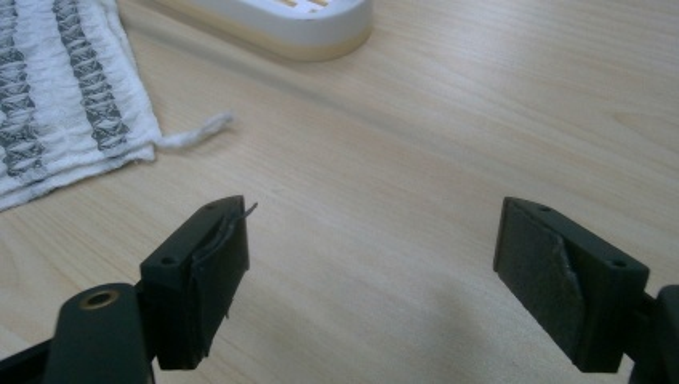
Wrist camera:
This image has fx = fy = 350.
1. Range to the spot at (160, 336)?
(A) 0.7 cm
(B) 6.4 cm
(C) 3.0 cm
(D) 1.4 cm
B
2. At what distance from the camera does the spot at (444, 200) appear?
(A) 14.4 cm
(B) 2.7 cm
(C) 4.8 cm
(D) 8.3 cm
A
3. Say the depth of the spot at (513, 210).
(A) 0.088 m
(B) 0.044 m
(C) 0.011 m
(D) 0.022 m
A
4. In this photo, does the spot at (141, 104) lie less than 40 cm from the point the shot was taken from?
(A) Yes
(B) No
A
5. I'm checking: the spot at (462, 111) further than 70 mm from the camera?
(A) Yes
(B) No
A
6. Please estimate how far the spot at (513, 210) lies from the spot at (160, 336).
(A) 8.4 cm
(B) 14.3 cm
A
